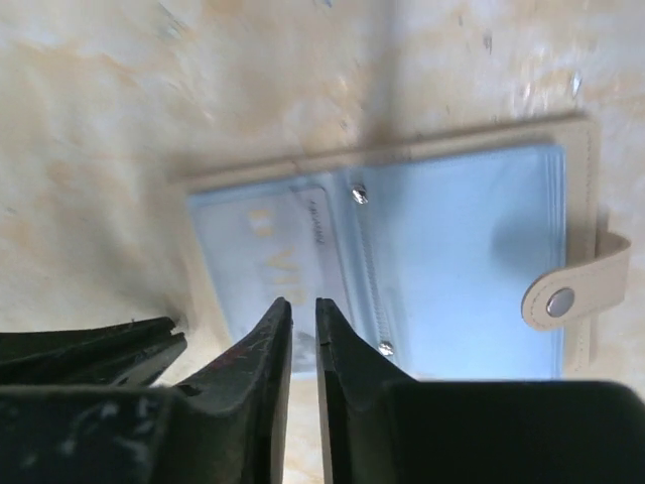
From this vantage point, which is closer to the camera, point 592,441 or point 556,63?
point 592,441

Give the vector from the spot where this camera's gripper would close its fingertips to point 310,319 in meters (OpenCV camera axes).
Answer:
(0.001, 0.013, 0.047)

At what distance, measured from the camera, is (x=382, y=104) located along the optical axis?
0.498 feet

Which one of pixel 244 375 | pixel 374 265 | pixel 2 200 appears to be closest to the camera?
pixel 244 375

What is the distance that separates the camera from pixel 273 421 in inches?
3.35

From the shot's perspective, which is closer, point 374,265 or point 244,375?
point 244,375

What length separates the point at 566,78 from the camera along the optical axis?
5.35 inches

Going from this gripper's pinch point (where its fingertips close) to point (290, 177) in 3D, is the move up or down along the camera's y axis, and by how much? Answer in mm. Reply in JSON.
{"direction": "up", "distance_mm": 46}

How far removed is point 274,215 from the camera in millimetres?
179

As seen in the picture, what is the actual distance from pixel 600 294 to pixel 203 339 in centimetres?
17.3

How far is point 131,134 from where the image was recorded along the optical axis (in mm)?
178

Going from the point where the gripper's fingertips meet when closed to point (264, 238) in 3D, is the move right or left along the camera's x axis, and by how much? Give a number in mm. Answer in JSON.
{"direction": "left", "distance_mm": 19}

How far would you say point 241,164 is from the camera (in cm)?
17.4

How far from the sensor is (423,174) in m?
0.158

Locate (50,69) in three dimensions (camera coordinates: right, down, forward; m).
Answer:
(-0.110, -0.070, 0.173)

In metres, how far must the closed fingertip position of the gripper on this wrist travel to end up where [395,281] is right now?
0.048

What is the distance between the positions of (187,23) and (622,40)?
0.460 feet

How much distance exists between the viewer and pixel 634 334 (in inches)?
6.62

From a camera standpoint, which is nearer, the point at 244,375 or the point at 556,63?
the point at 244,375

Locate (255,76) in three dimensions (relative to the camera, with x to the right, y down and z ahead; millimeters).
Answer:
(-24, -60, 157)

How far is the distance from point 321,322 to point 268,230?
0.074 m

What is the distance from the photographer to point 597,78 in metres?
0.134

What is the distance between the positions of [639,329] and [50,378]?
22.3 centimetres

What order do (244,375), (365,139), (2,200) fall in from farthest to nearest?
(2,200)
(365,139)
(244,375)

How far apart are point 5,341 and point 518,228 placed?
0.614 feet

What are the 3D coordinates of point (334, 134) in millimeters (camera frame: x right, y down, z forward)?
(4, -39, 160)

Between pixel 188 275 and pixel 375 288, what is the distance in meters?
0.087
